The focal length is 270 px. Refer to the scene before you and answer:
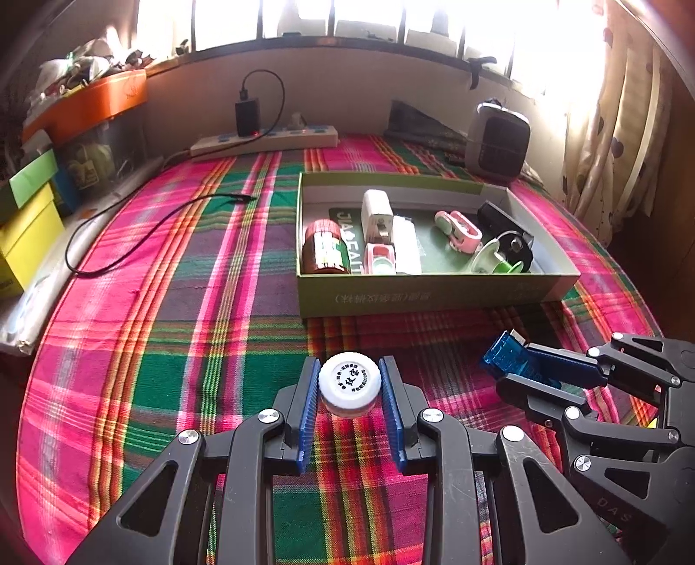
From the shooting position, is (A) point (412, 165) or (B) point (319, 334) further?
(A) point (412, 165)

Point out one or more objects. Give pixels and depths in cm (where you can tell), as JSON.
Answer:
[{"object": "black cable", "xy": [145, 237]}, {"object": "white power strip", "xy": [265, 141], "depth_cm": 37.2}, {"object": "pink clip", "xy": [460, 228], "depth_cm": 21.7}, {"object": "red-lidded jar", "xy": [323, 247], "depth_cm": 16.1}, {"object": "small heater", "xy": [497, 139], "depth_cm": 32.7}, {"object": "open green cardboard box", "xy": [434, 295], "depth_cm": 16.2}]

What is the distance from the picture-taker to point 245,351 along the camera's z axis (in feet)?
0.48

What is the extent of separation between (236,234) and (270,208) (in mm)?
48

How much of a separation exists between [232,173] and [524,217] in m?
0.37

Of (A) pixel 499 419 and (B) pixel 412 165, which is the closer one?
(A) pixel 499 419

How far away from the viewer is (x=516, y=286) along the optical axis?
0.17m

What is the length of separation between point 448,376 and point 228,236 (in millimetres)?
208

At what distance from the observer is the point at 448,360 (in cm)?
15.2

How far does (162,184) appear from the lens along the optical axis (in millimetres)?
304

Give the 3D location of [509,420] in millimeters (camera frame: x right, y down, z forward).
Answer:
(96, 74, 125)

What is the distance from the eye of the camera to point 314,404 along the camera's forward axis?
3.88 inches

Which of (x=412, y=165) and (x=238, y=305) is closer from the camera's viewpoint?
(x=238, y=305)

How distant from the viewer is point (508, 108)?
43.7 cm

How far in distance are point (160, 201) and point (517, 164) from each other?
549 mm

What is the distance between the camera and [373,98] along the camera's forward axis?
1.408 feet

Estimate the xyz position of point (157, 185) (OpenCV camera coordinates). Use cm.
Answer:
(-28.4, -16.4, 30.3)

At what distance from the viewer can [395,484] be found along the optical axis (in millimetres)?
103
